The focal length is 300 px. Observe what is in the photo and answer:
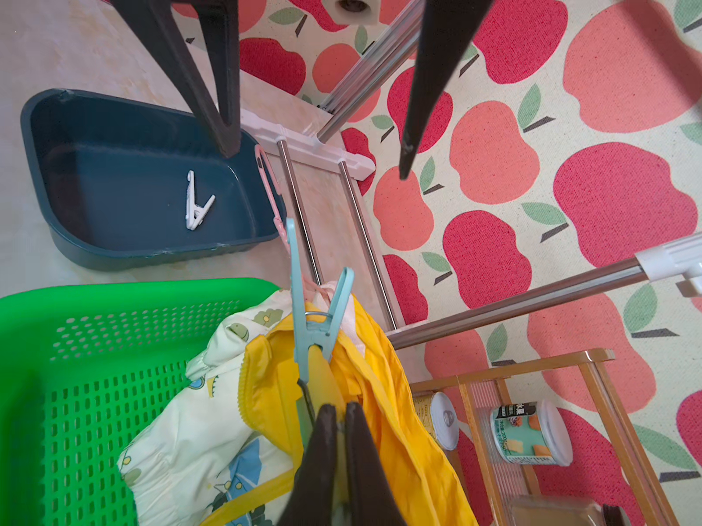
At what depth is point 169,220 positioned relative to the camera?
0.35m

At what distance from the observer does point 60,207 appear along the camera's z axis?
0.27 m

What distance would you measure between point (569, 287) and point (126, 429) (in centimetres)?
44.1

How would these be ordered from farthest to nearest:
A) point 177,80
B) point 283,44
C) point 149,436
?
point 283,44 → point 149,436 → point 177,80

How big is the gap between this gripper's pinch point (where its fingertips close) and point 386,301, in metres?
0.49

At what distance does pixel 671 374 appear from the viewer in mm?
432

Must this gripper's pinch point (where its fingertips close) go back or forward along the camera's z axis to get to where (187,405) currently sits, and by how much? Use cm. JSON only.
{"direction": "forward", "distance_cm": 11.8}

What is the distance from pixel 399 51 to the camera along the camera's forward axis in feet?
1.42

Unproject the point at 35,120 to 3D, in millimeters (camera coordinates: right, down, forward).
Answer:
(-272, -114, 236)

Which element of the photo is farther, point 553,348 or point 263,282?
point 553,348

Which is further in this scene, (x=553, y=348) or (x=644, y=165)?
(x=553, y=348)

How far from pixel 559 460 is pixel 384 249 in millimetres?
454

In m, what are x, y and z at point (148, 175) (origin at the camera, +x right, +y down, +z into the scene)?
(-0.250, -0.101, 0.347)

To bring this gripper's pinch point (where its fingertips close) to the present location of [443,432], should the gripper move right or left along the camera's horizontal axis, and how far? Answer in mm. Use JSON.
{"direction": "right", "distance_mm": 139}

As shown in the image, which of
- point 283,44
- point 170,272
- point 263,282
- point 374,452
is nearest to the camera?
point 374,452

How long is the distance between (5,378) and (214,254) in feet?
0.65

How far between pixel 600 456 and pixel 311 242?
1.780ft

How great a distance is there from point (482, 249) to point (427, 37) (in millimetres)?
547

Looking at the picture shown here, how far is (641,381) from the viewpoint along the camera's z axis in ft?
1.48

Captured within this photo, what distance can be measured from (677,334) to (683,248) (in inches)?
10.05

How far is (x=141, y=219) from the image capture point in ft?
1.06

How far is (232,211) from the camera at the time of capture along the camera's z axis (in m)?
0.42

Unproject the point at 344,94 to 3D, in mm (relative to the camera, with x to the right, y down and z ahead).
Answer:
(-19, -397, 728)

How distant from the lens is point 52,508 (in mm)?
212

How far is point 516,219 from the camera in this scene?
53.9 cm

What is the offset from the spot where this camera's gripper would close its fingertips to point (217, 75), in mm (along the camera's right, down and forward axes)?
(-51, -120, 19)

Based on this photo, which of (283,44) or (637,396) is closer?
(637,396)
